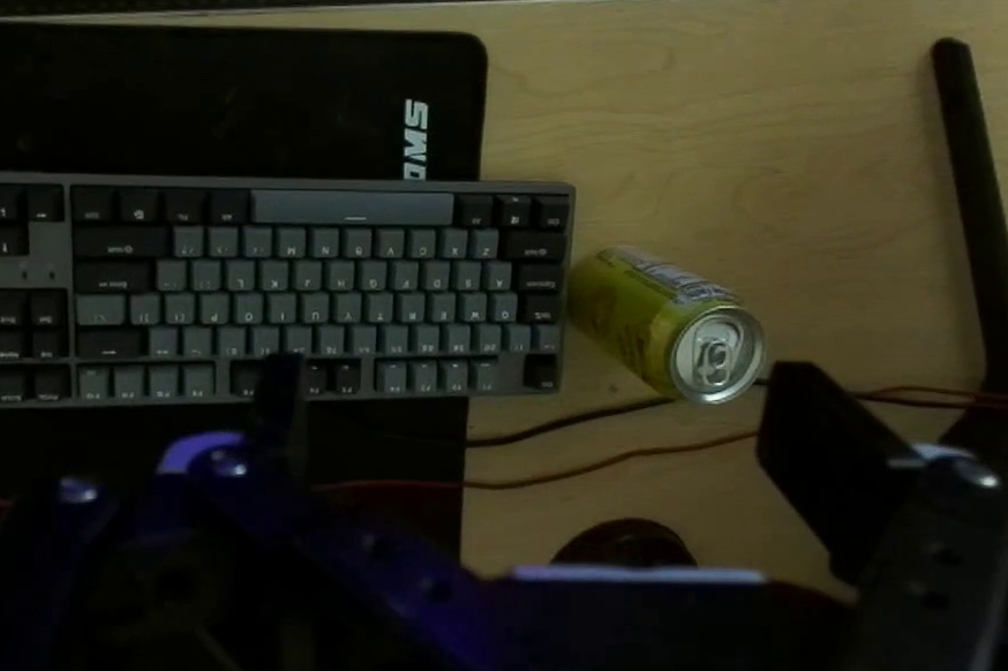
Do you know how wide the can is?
2.5 inches

